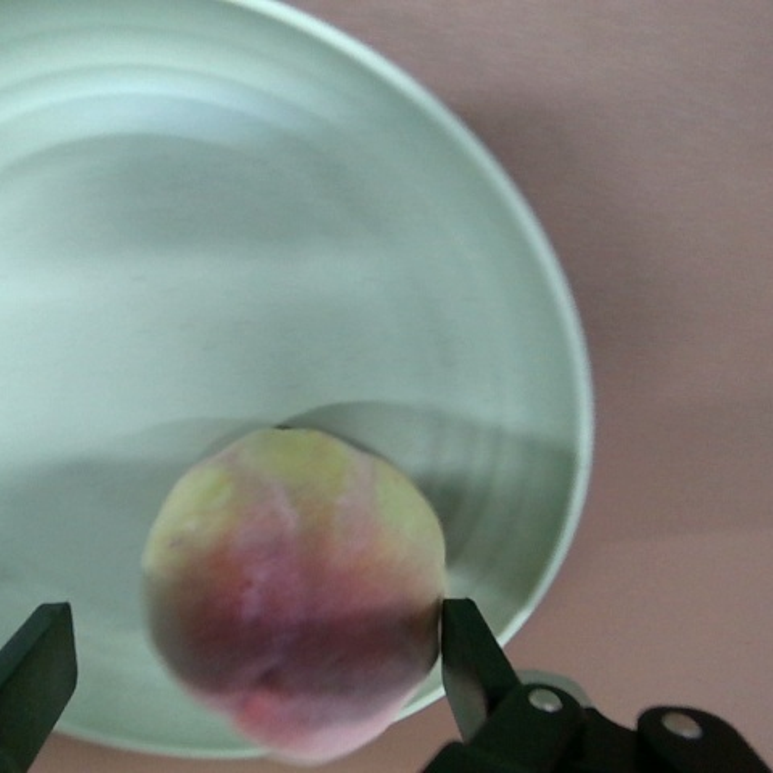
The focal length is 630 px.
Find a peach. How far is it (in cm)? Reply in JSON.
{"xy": [293, 570], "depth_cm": 12.9}
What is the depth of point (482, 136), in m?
0.14
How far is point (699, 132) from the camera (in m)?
0.14
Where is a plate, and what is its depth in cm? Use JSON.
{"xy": [100, 237], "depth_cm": 15.8}
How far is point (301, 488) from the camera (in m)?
0.14
